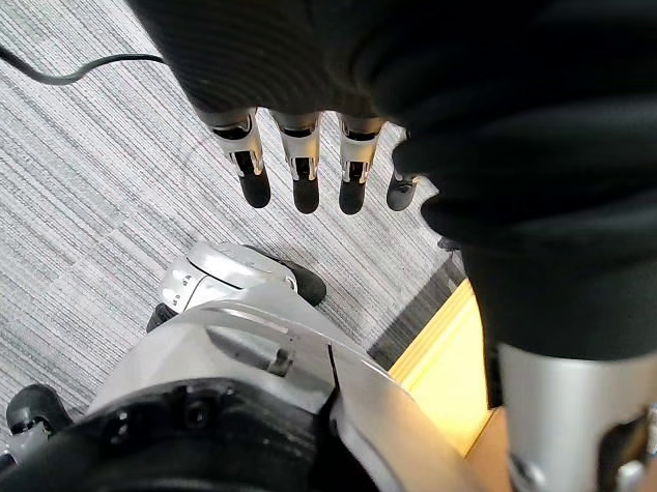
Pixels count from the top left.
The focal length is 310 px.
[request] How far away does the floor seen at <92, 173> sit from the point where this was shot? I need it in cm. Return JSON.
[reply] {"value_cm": 51.6}
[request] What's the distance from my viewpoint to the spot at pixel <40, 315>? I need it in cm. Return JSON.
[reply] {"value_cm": 49.4}
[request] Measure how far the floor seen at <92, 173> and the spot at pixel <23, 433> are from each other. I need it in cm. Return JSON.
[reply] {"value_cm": 39.5}
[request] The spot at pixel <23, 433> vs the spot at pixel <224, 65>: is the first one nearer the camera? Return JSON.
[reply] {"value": false}
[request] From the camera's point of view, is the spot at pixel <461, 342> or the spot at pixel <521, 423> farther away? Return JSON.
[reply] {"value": "spot at pixel <461, 342>"}
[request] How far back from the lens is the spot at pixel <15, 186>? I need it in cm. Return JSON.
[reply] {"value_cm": 48.7}
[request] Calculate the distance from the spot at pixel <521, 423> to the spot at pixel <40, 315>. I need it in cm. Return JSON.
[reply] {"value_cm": 65.3}
